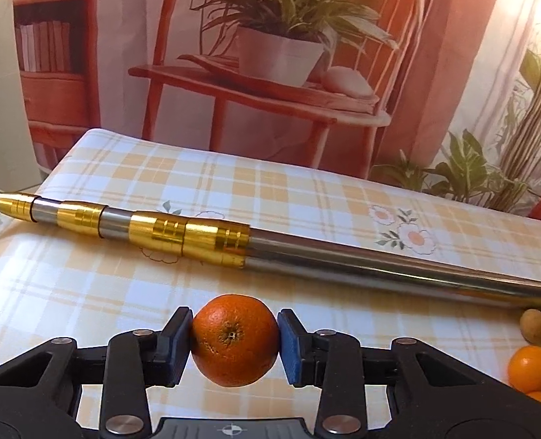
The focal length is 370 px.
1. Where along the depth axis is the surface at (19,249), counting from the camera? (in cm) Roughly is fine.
22 cm
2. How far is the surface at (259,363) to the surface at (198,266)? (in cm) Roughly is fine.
12 cm
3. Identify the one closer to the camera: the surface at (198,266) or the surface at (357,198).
the surface at (198,266)
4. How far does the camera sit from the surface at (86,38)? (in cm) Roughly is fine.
54 cm
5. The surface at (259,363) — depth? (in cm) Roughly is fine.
13 cm
